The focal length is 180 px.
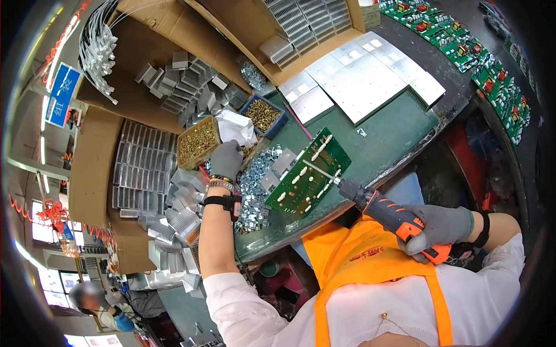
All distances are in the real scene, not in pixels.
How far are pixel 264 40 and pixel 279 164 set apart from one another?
0.471 metres

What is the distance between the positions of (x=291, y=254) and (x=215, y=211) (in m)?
0.638

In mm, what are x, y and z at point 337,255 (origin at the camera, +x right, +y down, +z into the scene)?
(179, 267, 466)

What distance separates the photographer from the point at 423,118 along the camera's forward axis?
0.353 m

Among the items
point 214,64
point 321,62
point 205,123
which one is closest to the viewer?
point 214,64

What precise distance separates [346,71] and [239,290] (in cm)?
60.6

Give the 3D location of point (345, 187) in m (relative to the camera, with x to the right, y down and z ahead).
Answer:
(0.103, 0.032, 0.258)

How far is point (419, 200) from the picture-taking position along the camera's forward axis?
0.433 meters

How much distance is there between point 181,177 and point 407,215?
2.129 ft

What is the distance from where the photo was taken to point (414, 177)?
46.8 centimetres

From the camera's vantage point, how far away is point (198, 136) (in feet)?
1.876

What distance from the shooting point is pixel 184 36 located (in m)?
0.305

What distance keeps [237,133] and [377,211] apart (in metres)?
0.452

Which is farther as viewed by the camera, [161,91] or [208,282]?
[161,91]

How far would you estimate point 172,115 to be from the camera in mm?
595

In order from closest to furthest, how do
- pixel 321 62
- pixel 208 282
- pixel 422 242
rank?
pixel 422 242 → pixel 208 282 → pixel 321 62

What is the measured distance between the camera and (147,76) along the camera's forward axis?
0.439 metres

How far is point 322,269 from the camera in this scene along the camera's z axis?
507 mm

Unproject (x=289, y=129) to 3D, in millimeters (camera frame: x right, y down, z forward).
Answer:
(34, -111, 522)

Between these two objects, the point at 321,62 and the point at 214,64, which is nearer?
the point at 214,64

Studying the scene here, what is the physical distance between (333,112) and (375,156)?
0.173m

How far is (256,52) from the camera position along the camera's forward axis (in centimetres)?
55.1

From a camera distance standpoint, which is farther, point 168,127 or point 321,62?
point 168,127
